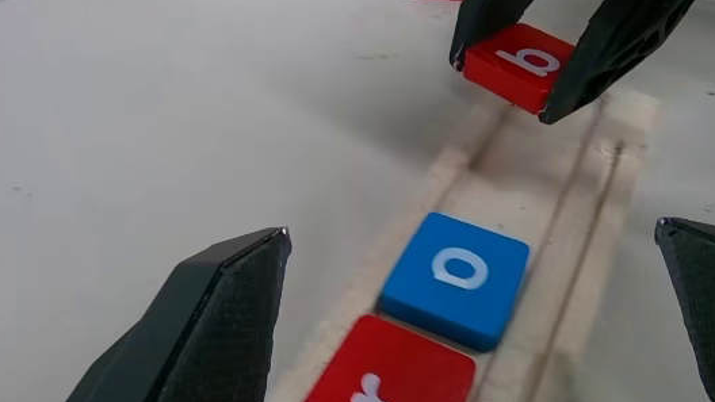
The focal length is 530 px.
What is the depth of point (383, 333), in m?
0.11
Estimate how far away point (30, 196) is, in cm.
15.0
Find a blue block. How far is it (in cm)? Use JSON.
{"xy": [452, 283], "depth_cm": 12.4}
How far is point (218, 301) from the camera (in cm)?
7.1
